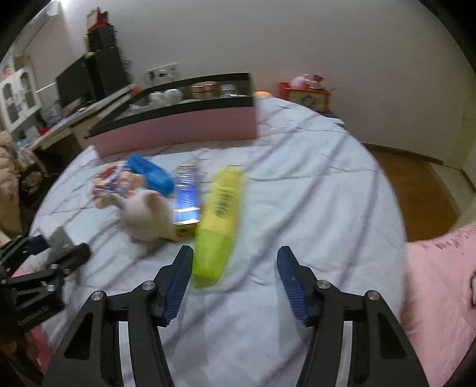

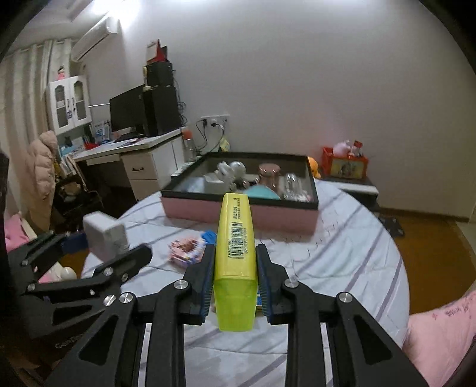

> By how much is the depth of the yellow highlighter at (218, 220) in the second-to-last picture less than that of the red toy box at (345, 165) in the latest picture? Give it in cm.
94.3 cm.
